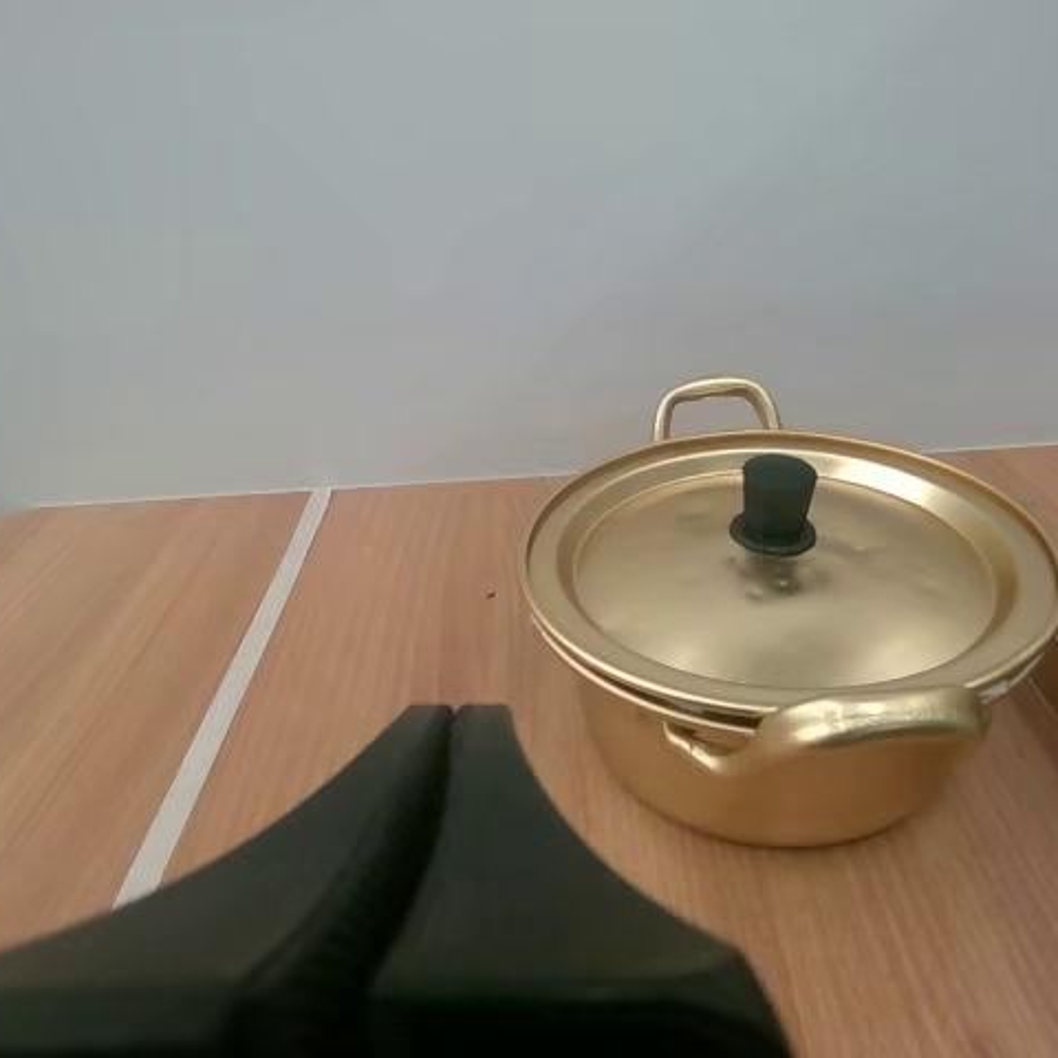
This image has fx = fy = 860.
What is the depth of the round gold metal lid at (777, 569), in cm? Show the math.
Physical size ~ 16.6 cm
Edges: (528, 591), (1052, 546)
Size in the image = sqrt((1052 - 528)**2 + (591 - 546)**2) = 526 px
Distance from the camera = focal length * physical size / size in the image = 860 * 16.6 / 526 = 27.1 cm
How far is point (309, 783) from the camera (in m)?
0.305
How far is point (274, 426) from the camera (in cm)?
48.7
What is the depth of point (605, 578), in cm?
28.4
